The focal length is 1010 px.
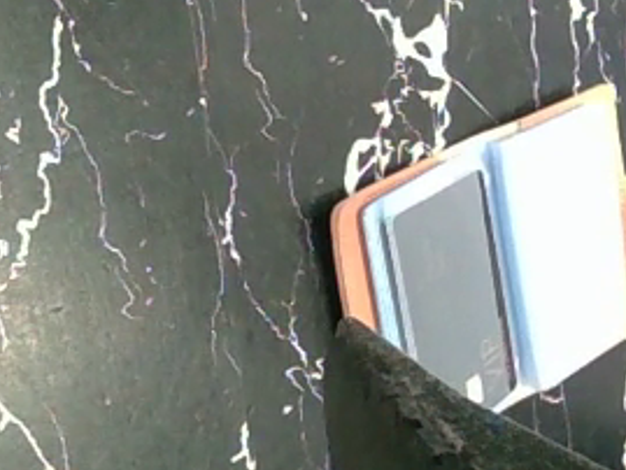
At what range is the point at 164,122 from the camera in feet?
0.915

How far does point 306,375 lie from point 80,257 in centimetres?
9.4

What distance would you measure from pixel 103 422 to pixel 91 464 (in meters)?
0.012

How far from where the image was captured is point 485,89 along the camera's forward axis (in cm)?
37.8

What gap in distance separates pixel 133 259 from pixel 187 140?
38 millimetres

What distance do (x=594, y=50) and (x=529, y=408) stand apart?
146mm

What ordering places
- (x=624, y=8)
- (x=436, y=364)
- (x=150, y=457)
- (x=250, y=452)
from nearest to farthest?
(x=150, y=457) → (x=250, y=452) → (x=436, y=364) → (x=624, y=8)

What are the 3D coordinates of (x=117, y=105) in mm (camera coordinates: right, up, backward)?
(-53, 35, -268)

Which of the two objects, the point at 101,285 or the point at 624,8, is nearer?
the point at 101,285

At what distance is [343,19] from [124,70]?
86mm

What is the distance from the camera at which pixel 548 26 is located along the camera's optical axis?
1.318ft

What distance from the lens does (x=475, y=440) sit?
0.322 ft

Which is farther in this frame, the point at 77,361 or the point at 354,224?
the point at 354,224

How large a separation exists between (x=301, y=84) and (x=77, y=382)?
0.378 feet

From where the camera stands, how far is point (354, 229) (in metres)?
0.324

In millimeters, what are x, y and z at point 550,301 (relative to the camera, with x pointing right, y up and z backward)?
(86, -24, -394)

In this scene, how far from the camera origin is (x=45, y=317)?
0.258m

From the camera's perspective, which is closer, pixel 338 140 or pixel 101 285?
pixel 101 285

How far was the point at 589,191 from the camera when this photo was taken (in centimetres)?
40.7

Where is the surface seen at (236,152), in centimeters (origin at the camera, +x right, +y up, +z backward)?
(-2.4, 2.5, -29.8)

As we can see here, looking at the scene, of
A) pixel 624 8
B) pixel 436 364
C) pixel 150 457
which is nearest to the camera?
pixel 150 457

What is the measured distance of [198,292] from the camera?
0.293m

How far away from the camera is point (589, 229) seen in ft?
1.340
